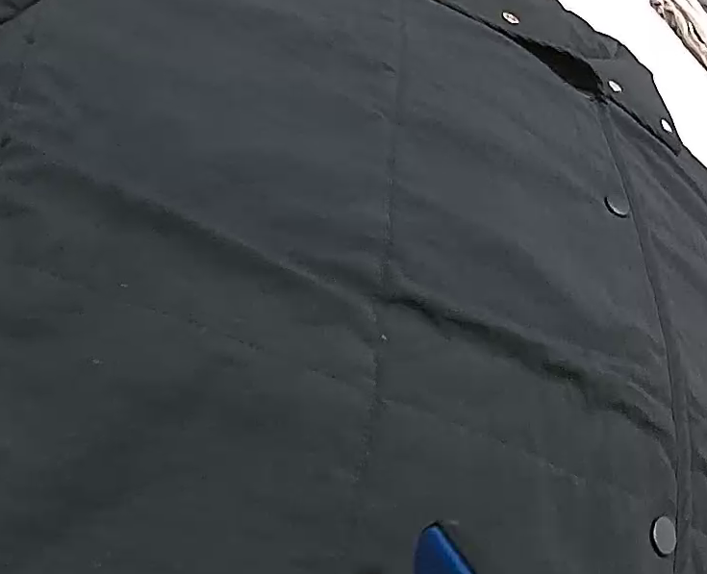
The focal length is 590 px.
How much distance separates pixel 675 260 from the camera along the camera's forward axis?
1.018 feet

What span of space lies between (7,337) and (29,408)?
0.02 m

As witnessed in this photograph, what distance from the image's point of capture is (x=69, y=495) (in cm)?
11.7

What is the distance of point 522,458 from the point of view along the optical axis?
0.603ft

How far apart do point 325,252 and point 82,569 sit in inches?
4.76

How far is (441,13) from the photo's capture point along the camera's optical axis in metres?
0.36

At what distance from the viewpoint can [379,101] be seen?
26.2 centimetres

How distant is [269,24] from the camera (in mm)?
265

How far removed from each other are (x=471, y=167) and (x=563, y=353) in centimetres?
9.1

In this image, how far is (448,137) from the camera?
0.27 metres

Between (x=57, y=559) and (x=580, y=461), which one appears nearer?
(x=57, y=559)

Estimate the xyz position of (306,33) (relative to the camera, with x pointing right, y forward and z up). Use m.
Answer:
(-0.016, 0.273, 0.124)

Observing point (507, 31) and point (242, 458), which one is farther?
point (507, 31)

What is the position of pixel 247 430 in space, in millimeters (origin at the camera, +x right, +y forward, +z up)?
(-27, 147, -37)

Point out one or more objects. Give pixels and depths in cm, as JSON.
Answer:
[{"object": "black padded coat", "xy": [179, 260], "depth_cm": 16.7}]

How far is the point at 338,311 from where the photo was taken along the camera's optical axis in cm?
18.2

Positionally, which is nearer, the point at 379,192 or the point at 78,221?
the point at 78,221

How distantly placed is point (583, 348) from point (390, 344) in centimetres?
9.0
